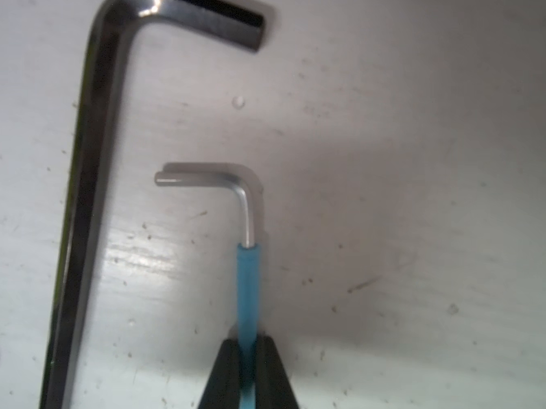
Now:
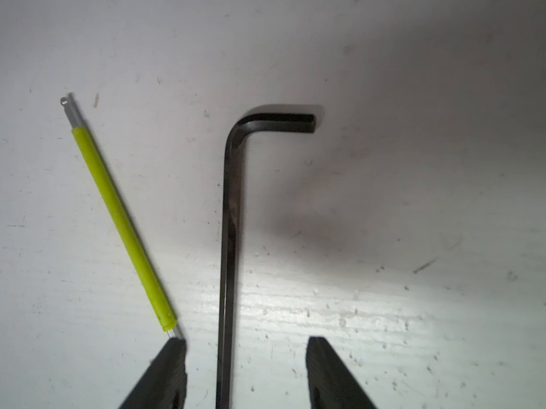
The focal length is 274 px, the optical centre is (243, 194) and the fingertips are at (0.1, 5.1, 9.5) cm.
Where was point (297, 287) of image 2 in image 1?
[186, 291]
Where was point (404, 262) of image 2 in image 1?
[340, 277]
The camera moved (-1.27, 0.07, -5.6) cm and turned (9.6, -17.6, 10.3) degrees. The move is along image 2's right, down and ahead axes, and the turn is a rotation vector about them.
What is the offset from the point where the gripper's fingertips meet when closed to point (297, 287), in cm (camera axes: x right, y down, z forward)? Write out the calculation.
Match in image 1: (186, 291)
Lens distortion: small
With the camera's turn undone = (186, 291) rotated by (-9.6, 17.6, -10.3) degrees = (294, 347)
Parallax in y = 347 − 287 = 60 px
Pixels from centre = 347 − 194 = 153 px
Depth = (focal length × move down − pixels from centre × move ahead) ÷ parallax = (274 × 0.07 − 153 × (-5.6)) ÷ 60 = (19.18 − (-856.8)) ÷ 60 = 875.98 ÷ 60 = 14.6 cm
Right of the camera ≈ 2.8 cm
Down from the camera ≈ 4.6 cm
From the fingertips = (right, down, depth) − fingertips = (2.8, 4.6, 14.6) − (0.1, 5.1, 9.5) = (2.7, -0.5, 5.1) cm
Between the fingers? no
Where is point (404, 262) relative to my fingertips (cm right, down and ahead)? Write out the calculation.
Match in image 1: (340, 277)
Lens distortion: small
With the camera's turn undone = (340, 277) rotated by (-9.6, 17.6, -10.3) degrees = (486, 320)
Parallax in x = 486 − 404 = 82 px
Pixels from centre = 486 − 243 = 243 px
Depth = (focal length × move right − pixels from centre × move ahead) ÷ parallax = (274 × (-1.27) − 243 × (-5.6)) ÷ 82 = (-347.98 − (-1360.8)) ÷ 82 = 1012.82 ÷ 82 = 12.4 cm
Right of the camera ≈ 7.3 cm
Down from the camera ≈ 2.8 cm
From the fingertips = (right, down, depth) − fingertips = (7.3, 2.8, 12.4) − (0.1, 5.1, 9.5) = (7.2, -2.3, 2.9) cm
Between the fingers? no
